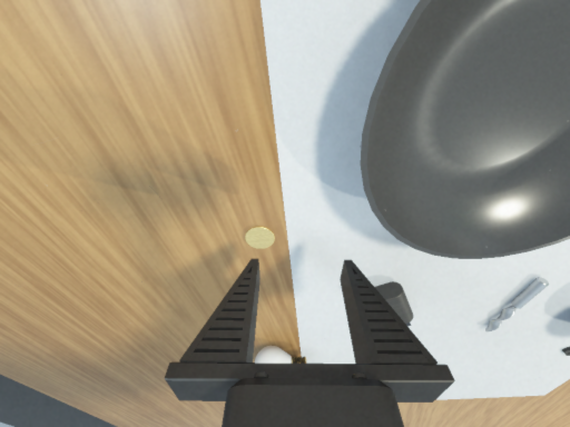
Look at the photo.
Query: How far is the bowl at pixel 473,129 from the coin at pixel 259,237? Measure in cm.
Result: 14.4 cm.
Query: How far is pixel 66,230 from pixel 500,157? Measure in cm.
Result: 28.7 cm.
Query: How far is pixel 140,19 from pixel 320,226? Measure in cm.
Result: 14.7 cm.
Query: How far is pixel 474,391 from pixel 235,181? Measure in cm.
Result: 50.0 cm.
